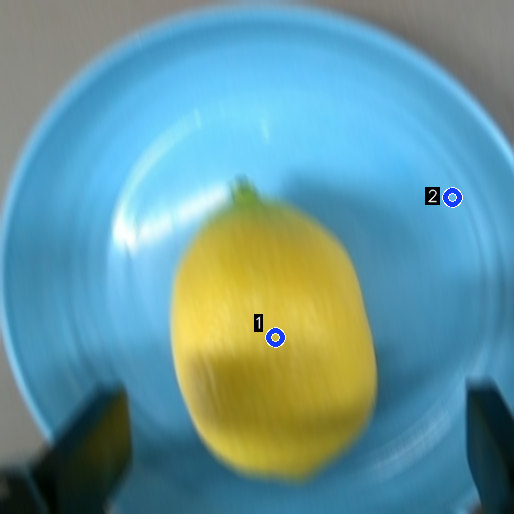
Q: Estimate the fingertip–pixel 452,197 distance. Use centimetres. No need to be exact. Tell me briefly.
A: The distance separating pixel 452,197 from the fingertips is 8 centimetres.
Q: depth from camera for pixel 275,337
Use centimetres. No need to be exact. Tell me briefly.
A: The range from the camera to pixel 275,337 is 15 centimetres.
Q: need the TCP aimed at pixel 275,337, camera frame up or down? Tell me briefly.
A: Per the wrist feed, pointing the jaws at pixel 275,337 needs a move up.
